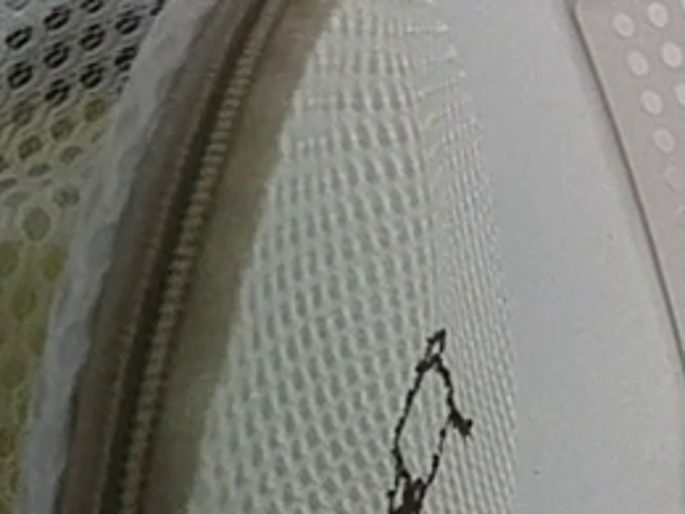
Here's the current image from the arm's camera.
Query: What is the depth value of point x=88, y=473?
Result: 6.1 centimeters
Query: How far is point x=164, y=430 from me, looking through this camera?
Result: 6.4 centimeters
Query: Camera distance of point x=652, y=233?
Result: 33.9 centimeters
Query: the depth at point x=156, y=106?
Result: 7.2 centimeters
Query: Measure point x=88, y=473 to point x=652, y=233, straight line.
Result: 31.2 centimeters
